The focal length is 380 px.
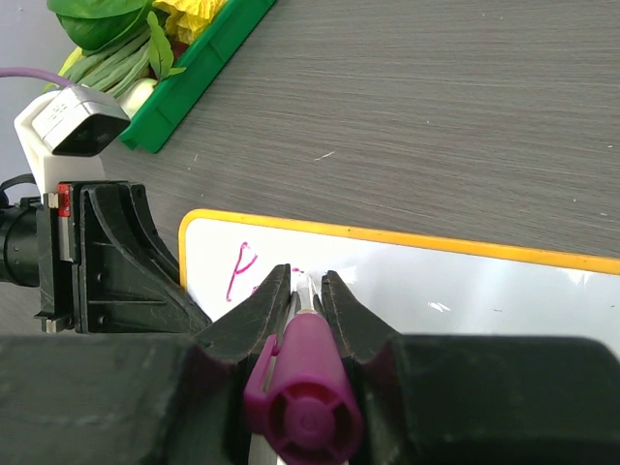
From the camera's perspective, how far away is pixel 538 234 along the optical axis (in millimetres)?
298

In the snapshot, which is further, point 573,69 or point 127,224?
point 573,69

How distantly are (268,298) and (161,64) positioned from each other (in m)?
0.479

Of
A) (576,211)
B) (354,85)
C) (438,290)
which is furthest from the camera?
(354,85)

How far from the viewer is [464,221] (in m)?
0.325

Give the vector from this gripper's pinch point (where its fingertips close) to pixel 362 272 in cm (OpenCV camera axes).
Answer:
(2.9, 0.3, 4.8)

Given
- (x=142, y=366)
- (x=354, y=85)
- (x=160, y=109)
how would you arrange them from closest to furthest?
(x=142, y=366)
(x=354, y=85)
(x=160, y=109)

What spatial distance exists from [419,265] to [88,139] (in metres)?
0.221

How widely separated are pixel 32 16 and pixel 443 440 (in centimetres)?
75.2

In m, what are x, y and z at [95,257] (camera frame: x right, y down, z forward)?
(-0.141, 0.016, 0.245)

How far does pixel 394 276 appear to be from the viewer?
0.189m

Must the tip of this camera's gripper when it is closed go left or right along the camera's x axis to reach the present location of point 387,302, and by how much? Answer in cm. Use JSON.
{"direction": "right", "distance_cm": 4.1}

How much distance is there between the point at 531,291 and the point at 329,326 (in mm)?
114

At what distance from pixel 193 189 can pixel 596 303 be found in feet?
1.385

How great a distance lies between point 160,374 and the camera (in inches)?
1.27

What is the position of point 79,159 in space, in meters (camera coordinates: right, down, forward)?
(-0.157, -0.049, 0.255)

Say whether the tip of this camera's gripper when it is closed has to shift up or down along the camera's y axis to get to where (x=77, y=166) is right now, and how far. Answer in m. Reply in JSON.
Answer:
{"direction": "up", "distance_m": 0.062}

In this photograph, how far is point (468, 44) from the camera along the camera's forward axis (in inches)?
16.10

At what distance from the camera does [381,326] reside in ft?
0.290

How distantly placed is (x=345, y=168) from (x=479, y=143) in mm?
130

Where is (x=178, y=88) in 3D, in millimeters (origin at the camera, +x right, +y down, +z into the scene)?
(-179, -194, 509)

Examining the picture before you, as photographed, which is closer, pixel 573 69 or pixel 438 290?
pixel 438 290

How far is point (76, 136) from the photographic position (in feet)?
0.769

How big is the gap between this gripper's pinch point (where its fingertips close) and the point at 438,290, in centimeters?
7.0

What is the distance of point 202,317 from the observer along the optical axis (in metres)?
0.255

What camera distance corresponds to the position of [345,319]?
9.3 cm

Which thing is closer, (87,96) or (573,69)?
(87,96)
